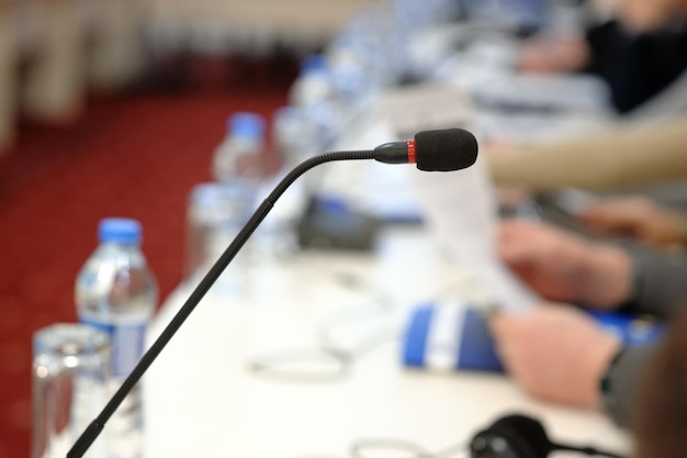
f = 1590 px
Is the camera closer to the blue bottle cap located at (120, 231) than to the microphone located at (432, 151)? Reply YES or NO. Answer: NO
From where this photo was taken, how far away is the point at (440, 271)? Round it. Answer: 175 cm
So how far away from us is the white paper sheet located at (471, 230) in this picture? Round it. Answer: 152 cm
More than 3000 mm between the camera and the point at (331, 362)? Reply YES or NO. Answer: NO
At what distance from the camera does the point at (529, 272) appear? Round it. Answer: 159 cm
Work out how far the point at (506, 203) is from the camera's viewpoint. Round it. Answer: 185 cm
